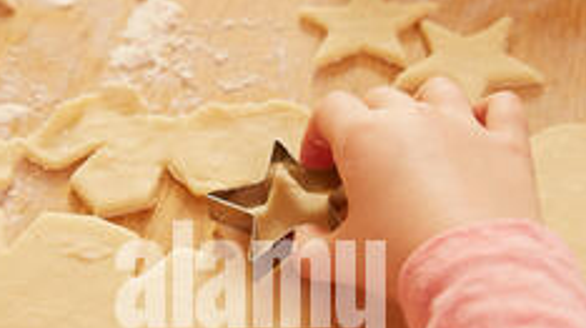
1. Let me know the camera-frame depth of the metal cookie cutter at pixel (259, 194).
21.5 inches
